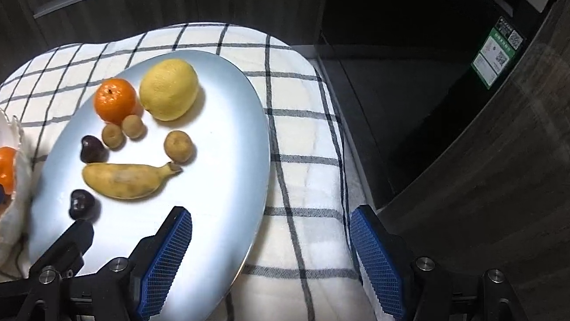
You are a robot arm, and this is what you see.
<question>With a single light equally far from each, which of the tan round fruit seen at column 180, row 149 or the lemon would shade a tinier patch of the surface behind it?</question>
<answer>the tan round fruit</answer>
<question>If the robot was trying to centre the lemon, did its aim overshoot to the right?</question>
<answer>yes</answer>
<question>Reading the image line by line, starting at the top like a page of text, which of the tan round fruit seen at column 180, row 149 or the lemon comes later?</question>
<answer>the tan round fruit</answer>
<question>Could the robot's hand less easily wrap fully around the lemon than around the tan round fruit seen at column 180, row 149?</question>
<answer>yes</answer>
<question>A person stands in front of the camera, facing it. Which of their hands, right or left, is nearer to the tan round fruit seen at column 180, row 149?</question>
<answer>right</answer>
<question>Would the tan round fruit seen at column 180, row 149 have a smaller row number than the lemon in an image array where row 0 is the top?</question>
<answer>no</answer>
